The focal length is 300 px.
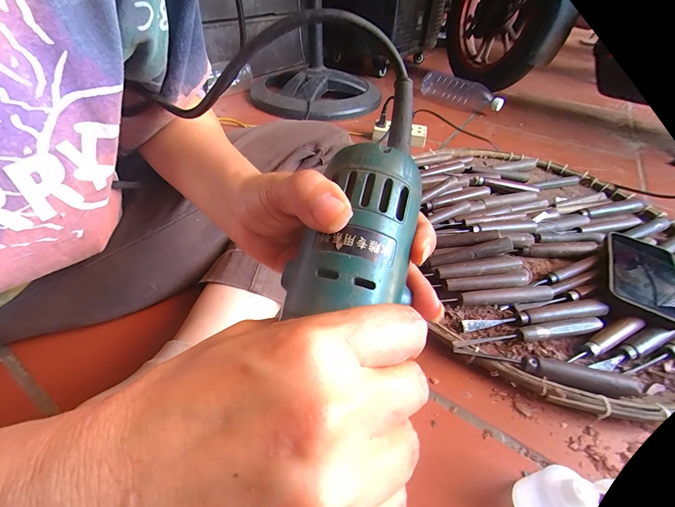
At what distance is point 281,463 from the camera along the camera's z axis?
0.251 ft

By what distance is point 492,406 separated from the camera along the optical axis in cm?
30.1

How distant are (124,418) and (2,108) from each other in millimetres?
162

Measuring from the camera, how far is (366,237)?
126 mm

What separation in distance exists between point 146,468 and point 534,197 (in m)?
0.655

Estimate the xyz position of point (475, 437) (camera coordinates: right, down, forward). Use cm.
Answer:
(12.7, 16.9, 27.9)

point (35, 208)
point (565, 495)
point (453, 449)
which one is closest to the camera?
point (35, 208)

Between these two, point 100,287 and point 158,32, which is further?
point 100,287

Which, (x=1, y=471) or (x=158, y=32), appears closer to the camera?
(x=1, y=471)

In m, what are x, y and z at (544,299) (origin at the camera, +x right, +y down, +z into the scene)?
(0.257, 0.057, 0.375)

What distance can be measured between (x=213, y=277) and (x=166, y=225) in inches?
2.85

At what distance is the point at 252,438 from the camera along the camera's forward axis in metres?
0.080

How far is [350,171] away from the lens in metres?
0.135

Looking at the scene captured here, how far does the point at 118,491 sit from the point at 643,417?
0.399 m

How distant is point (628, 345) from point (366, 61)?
4.053ft

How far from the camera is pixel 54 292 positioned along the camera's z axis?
0.949 ft

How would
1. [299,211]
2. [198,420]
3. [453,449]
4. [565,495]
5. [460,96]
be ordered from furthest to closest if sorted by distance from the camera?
[460,96] → [453,449] → [565,495] → [299,211] → [198,420]

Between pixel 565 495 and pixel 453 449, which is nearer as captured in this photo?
pixel 565 495

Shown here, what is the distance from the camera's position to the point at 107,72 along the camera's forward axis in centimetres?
17.5

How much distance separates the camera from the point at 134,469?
3.27 inches

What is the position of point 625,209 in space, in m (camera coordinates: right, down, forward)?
(0.508, -0.077, 0.536)

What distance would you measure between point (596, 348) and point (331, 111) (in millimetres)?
759

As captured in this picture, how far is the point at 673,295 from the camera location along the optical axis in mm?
398
